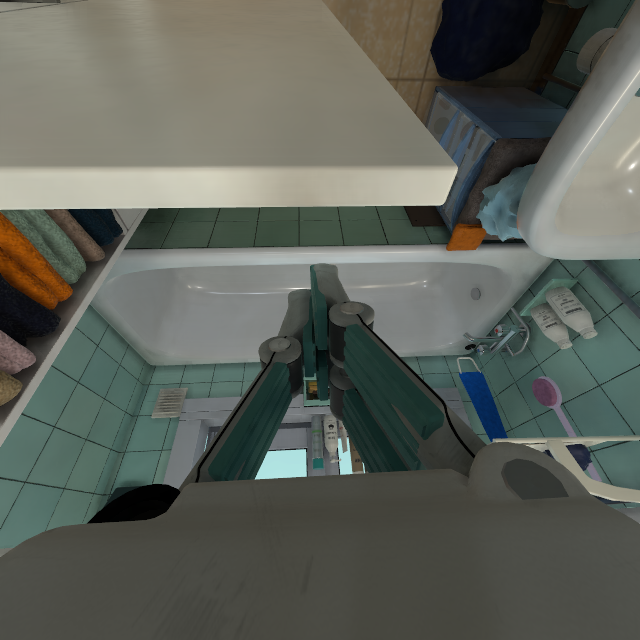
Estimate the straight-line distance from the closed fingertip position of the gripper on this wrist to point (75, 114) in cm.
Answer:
15.8

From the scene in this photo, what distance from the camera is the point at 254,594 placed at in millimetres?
27

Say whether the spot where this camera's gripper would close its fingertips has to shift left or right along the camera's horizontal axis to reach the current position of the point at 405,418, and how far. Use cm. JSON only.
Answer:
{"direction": "right", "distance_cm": 2.1}

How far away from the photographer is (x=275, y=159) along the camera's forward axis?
10.8 centimetres

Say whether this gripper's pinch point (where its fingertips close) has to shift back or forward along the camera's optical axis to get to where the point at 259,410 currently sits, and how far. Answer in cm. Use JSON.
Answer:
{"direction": "back", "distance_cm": 6.0}

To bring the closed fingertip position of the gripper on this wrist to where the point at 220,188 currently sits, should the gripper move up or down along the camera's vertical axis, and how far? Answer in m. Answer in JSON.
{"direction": "up", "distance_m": 0.052}

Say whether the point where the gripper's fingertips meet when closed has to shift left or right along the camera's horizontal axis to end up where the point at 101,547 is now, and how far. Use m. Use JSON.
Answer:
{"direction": "left", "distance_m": 0.022}

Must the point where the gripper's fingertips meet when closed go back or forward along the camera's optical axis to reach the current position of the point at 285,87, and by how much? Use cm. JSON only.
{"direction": "forward", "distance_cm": 4.4}

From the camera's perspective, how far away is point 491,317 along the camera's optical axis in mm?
1204

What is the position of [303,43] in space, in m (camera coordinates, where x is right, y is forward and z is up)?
(-0.017, 0.281, 0.287)

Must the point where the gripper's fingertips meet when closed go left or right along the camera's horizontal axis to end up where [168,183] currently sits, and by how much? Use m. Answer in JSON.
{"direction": "left", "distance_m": 0.057}

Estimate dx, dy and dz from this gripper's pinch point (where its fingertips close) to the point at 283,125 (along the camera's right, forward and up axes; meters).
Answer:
(-0.015, 0.002, 0.094)

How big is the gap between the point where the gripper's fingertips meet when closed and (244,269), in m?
1.398

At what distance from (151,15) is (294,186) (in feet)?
1.856

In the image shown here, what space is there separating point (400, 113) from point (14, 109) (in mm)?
201

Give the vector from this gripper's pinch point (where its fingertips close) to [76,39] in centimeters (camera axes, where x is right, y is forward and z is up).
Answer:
(-24.0, 14.0, 27.9)

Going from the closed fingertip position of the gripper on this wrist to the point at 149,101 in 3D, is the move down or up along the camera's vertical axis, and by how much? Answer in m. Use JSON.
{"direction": "up", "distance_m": 0.122}

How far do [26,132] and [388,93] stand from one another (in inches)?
7.50

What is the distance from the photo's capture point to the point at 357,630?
0.081 feet

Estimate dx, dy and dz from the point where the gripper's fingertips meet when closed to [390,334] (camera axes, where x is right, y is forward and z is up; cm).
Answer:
(37.9, 131.5, -7.8)
